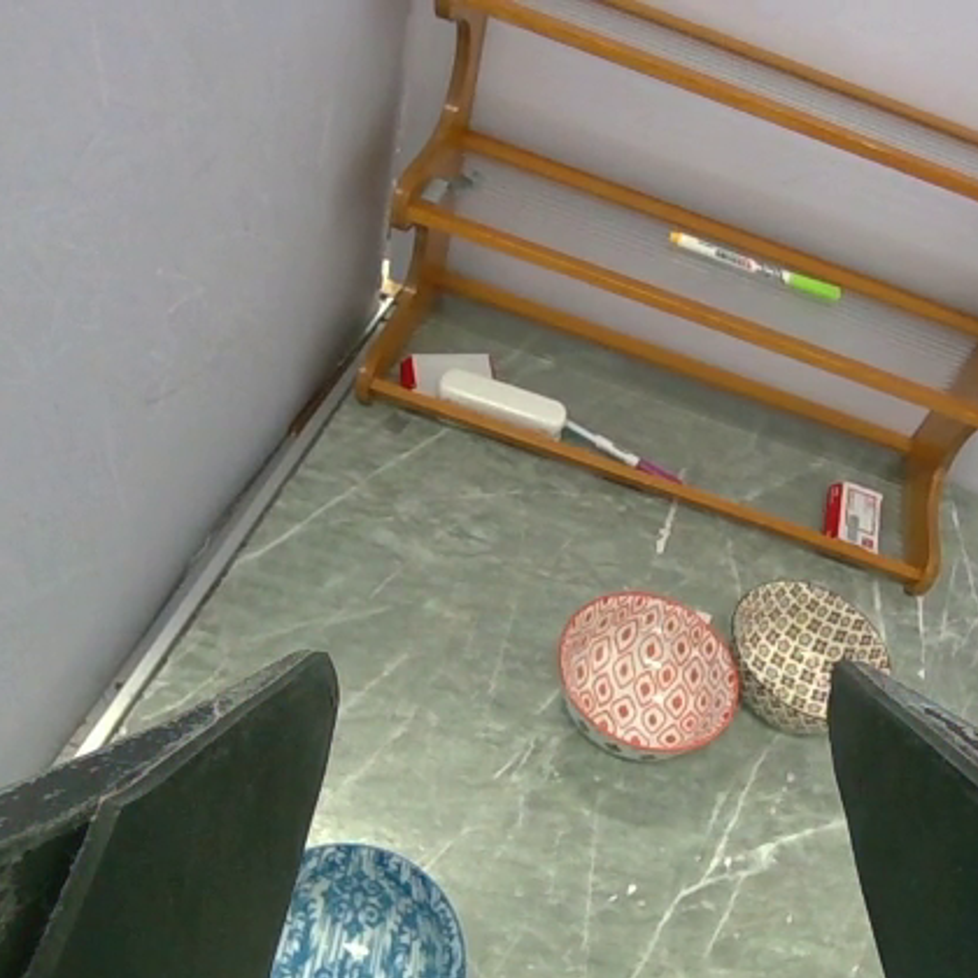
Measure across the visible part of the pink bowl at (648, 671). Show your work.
Actual size ≈ 10.6 cm
Endpoints: (648, 594), (648, 755)
Size in pixels = 755 − 594 = 161 px
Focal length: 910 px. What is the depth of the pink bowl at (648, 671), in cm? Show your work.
Distance = focal length × actual size / size in pixels = 910 × 10.6 / 161 = 59.9 cm
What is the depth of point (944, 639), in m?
0.739
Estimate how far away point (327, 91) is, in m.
0.574
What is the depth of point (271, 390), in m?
0.648
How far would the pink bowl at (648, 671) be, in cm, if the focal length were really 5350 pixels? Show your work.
Distance = focal length × actual size / size in pixels = 5350 × 10.6 / 161 = 352.2 cm
